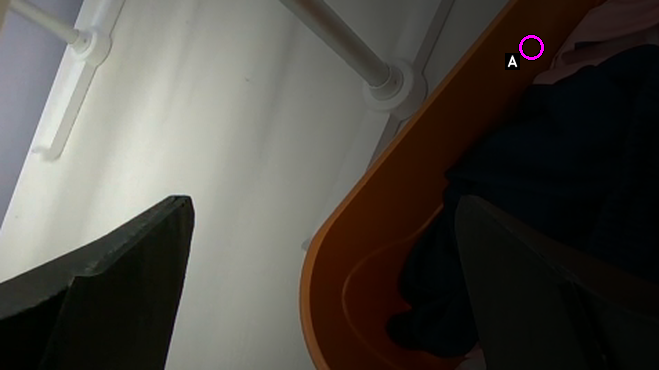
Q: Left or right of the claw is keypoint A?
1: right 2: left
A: 1: right
